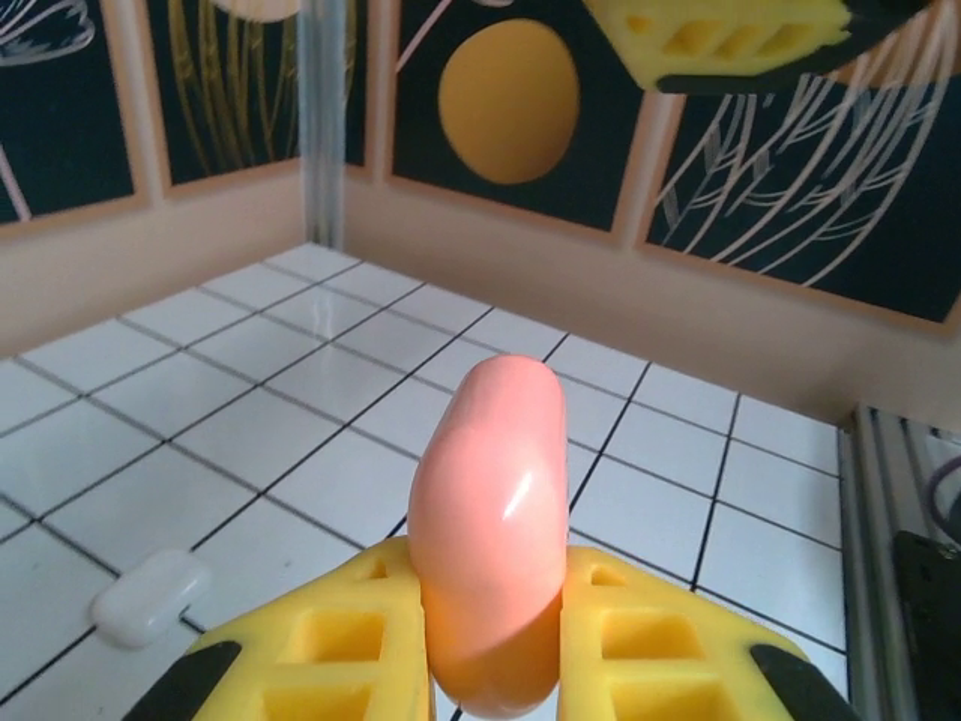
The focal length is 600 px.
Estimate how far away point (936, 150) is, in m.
0.54
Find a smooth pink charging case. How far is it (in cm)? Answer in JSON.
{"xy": [488, 511], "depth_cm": 7.2}
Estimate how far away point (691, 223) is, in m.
0.66
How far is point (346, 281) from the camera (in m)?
0.75
